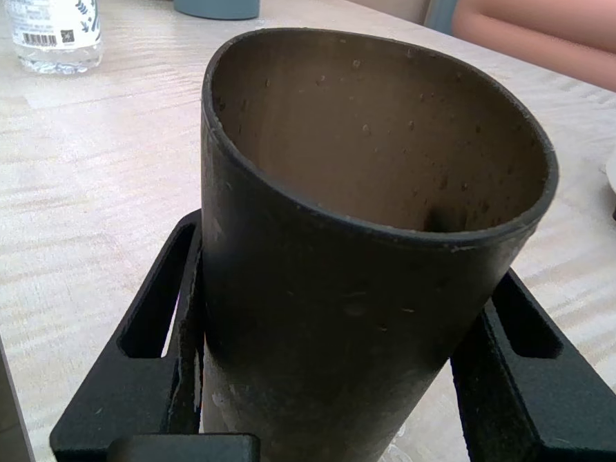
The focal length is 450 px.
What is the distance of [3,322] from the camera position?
16.5 centimetres

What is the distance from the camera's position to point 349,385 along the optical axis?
0.259ft

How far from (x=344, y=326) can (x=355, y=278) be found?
1.0 cm

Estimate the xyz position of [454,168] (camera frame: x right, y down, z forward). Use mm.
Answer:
(33, -14, 105)

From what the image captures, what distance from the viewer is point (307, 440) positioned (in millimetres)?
92

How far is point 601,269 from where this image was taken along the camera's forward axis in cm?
24.8

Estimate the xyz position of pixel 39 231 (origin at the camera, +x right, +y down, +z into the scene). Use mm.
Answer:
(-128, 0, 207)

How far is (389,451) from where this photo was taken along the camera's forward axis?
0.475 feet

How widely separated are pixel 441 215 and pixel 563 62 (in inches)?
47.92

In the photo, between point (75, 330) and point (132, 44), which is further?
point (132, 44)

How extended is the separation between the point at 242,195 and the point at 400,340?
0.109 feet

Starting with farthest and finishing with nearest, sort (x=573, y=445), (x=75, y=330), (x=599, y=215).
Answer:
(x=599, y=215)
(x=75, y=330)
(x=573, y=445)

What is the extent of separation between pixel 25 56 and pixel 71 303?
0.975 feet

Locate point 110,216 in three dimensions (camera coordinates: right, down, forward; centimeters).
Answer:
(-10.0, -0.7, 22.4)

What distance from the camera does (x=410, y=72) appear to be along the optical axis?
10.6 cm

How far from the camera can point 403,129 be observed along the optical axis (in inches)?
4.40

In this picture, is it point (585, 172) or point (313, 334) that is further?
point (585, 172)

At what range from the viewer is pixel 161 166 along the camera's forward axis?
0.27m

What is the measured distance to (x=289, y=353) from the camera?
3.01 inches

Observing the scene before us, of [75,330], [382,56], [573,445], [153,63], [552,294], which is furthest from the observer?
[153,63]

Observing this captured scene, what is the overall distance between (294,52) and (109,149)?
0.22 metres

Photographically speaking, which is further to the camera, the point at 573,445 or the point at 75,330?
the point at 75,330

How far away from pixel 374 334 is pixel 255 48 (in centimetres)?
6.3
